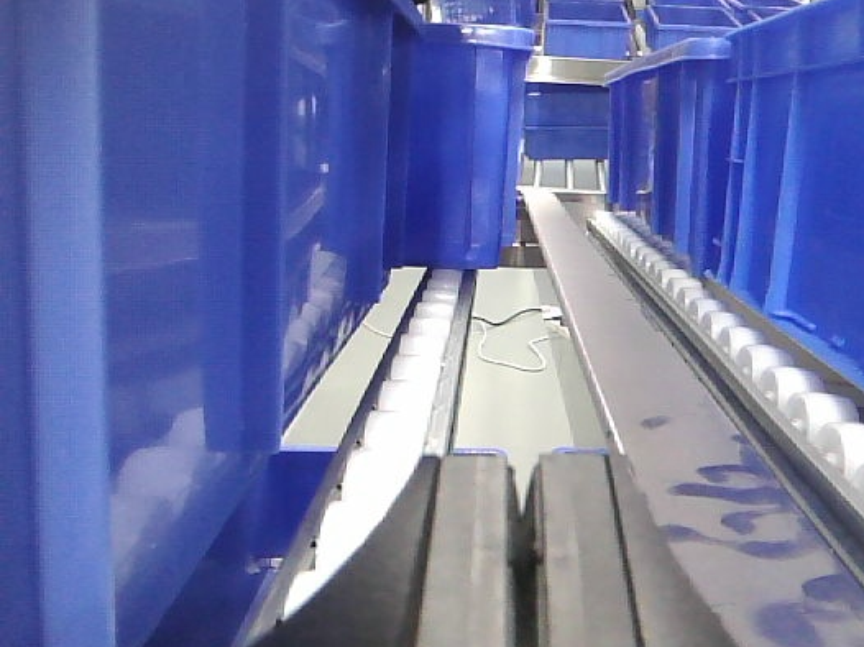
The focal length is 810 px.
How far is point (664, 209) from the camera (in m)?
0.679
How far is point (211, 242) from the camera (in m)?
0.211
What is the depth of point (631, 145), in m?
0.880
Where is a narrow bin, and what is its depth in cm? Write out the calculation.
Pixel: (467, 117)
Opposite edges: (452, 267), (475, 27)
Apparent span = sqrt((475 - 452)**2 + (267 - 27)**2) = 241 px
Physical span ~ 16.9 cm
Depth = focal length * physical span / apparent span = 810 * 16.9 / 241 = 56.8 cm
